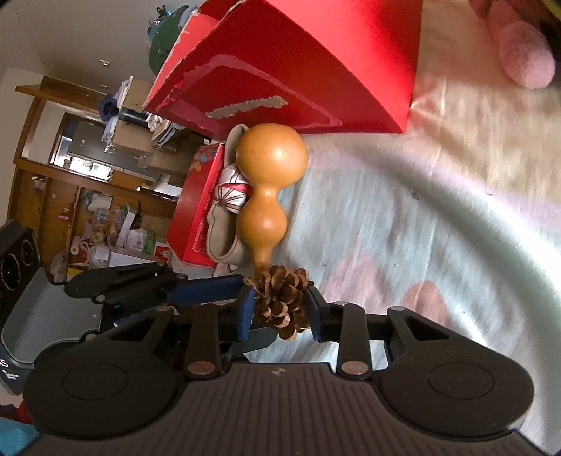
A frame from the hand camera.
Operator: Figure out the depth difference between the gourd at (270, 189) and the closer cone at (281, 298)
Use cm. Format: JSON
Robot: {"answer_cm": 7.3}
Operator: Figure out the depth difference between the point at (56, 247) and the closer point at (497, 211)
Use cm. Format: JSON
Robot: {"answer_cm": 187.0}
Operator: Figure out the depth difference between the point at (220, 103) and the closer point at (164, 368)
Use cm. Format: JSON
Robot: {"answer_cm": 15.6}
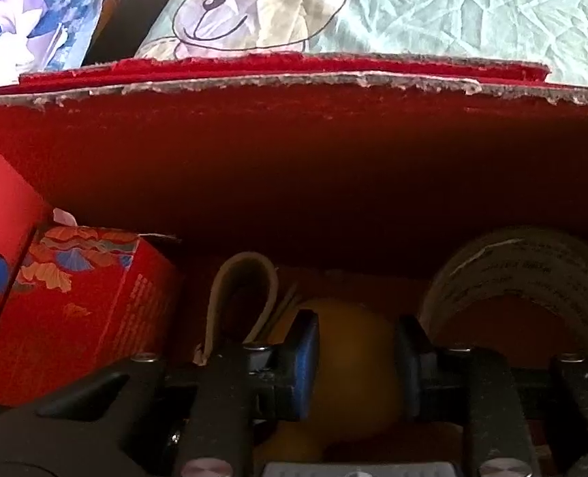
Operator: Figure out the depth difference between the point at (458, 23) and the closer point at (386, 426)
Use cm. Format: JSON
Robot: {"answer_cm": 13.2}
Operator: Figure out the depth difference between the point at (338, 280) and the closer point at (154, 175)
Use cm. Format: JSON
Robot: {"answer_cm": 3.9}
